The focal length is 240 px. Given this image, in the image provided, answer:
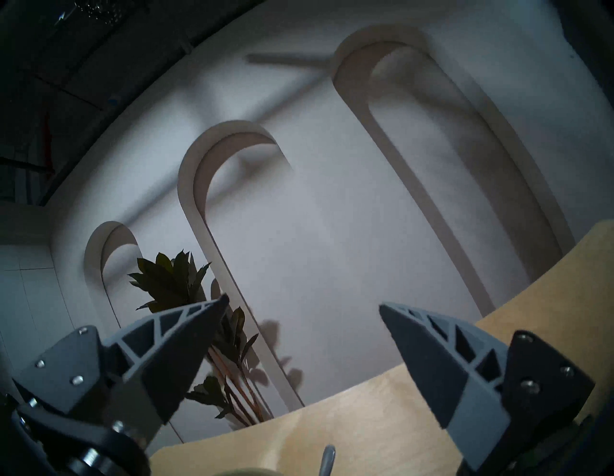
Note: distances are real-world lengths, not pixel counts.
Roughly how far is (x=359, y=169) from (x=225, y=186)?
3.303ft

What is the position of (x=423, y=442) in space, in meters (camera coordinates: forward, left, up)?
(0.215, -0.134, -0.228)

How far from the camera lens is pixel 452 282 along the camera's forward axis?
1232 millimetres

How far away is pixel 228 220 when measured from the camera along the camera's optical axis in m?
1.733

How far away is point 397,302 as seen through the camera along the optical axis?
4.248 ft

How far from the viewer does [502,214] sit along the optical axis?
4.375ft

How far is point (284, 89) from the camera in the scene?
58.60 inches

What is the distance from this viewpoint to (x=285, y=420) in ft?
1.374

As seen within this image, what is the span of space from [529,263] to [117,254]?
10.623 feet

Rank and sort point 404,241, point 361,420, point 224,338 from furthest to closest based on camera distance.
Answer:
point 224,338, point 404,241, point 361,420

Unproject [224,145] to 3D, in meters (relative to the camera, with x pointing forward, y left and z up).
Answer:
(1.761, 0.619, 0.718)

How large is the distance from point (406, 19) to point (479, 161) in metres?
1.133

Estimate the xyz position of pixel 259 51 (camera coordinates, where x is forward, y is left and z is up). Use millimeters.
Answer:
(1548, 324, 1375)

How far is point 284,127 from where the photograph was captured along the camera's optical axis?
1.474 metres

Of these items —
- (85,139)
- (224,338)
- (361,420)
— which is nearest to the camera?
(361,420)

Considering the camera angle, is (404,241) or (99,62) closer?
(404,241)

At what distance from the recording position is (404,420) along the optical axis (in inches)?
10.46

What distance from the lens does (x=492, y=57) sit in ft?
3.923

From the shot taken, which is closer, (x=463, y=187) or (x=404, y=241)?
(x=404, y=241)

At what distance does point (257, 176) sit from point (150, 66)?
1.401 m

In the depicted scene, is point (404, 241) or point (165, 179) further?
point (165, 179)

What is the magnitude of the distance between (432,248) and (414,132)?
0.796 metres

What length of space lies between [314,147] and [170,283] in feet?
3.874
